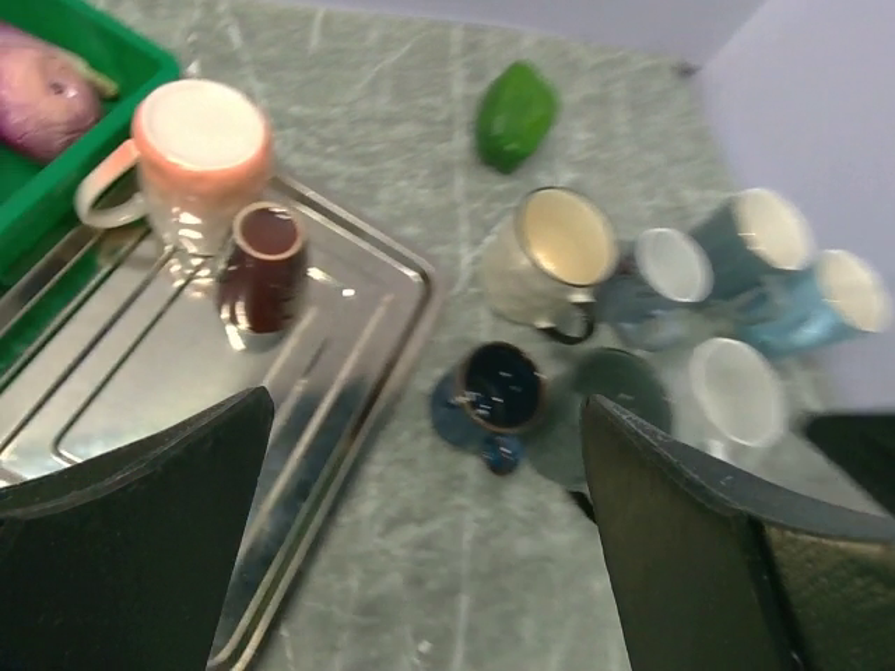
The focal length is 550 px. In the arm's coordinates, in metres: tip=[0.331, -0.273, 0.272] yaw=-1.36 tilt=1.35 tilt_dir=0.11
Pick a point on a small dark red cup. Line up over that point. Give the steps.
Small dark red cup: pixel (260, 269)
Going straight down, the gripper lands at: (290, 517)
Offset right in the picture ~ -0.047 m
Offset up in the picture ~ 0.131 m
Picture right, in the arm's axes = (cos(yaw), sin(yaw)) = (cos(-1.36), sin(-1.36)) = (0.209, -0.978)
Picture up, in the arm's axes = (-sin(yaw), cos(yaw)) = (0.978, 0.209)
Move = offset right * picture right + offset up * picture up = -0.047 * (0.209, -0.978) + 0.131 * (0.978, 0.209) = (0.118, 0.073) m
Target = tip + move = (0.331, -0.273) + (0.118, 0.073) = (0.449, -0.200) m
Length of the move = sqrt(0.118**2 + 0.073**2) = 0.139 m
Lined up before the move (within 0.02 m)? 0.139 >= 0.02, so no
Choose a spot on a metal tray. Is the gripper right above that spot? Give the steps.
Metal tray: pixel (98, 406)
Going straight down, the gripper lands at: (290, 517)
Offset right in the picture ~ -0.127 m
Offset up in the picture ~ 0.059 m
Picture right, in the arm's axes = (cos(yaw), sin(yaw)) = (cos(-1.36), sin(-1.36)) = (0.209, -0.978)
Picture up, in the arm's axes = (-sin(yaw), cos(yaw)) = (0.978, 0.209)
Move = offset right * picture right + offset up * picture up = -0.127 * (0.209, -0.978) + 0.059 * (0.978, 0.209) = (0.031, 0.137) m
Target = tip + move = (0.331, -0.273) + (0.031, 0.137) = (0.362, -0.136) m
Length of the move = sqrt(0.031**2 + 0.137**2) = 0.140 m
Lined up (within 0.02 m)? 0.140 >= 0.02, so no
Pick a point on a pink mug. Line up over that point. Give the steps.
Pink mug: pixel (202, 151)
Going straight down, the gripper lands at: (290, 517)
Offset right in the picture ~ -0.093 m
Offset up in the picture ~ 0.197 m
Picture right, in the arm's axes = (cos(yaw), sin(yaw)) = (cos(-1.36), sin(-1.36)) = (0.209, -0.978)
Picture up, in the arm's axes = (-sin(yaw), cos(yaw)) = (0.978, 0.209)
Move = offset right * picture right + offset up * picture up = -0.093 * (0.209, -0.978) + 0.197 * (0.978, 0.209) = (0.173, 0.132) m
Target = tip + move = (0.331, -0.273) + (0.173, 0.132) = (0.504, -0.141) m
Length of the move = sqrt(0.173**2 + 0.132**2) = 0.218 m
Lined up before the move (within 0.02 m)? 0.218 >= 0.02, so no
